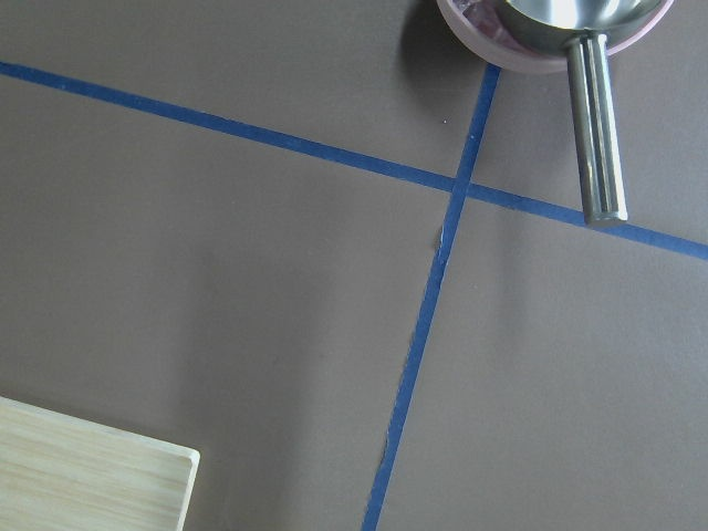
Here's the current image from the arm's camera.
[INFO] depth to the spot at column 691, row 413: 14.2 inches
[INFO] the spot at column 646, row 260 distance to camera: 14.2 inches
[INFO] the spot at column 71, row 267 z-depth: 14.3 inches
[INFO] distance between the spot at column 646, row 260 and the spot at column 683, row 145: 3.4 inches
